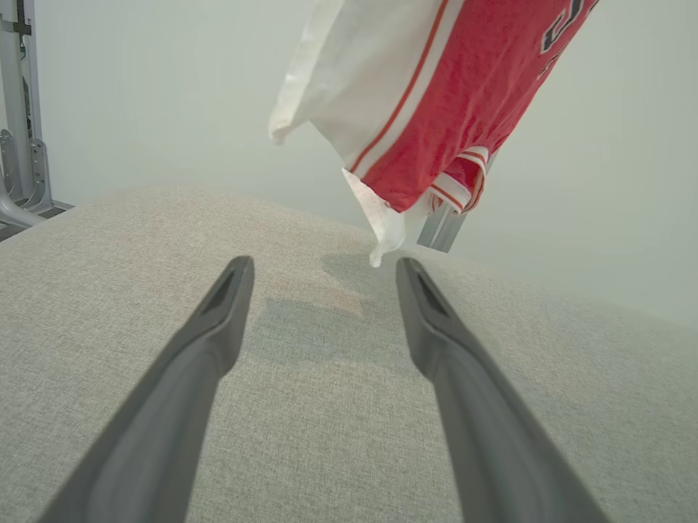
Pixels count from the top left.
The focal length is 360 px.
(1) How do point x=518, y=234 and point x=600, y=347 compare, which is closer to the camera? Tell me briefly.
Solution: Point x=600, y=347, it seems.
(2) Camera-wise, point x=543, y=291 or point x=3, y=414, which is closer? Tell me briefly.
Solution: That's point x=3, y=414.
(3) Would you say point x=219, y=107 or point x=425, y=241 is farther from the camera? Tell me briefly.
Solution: Point x=425, y=241 is farther.
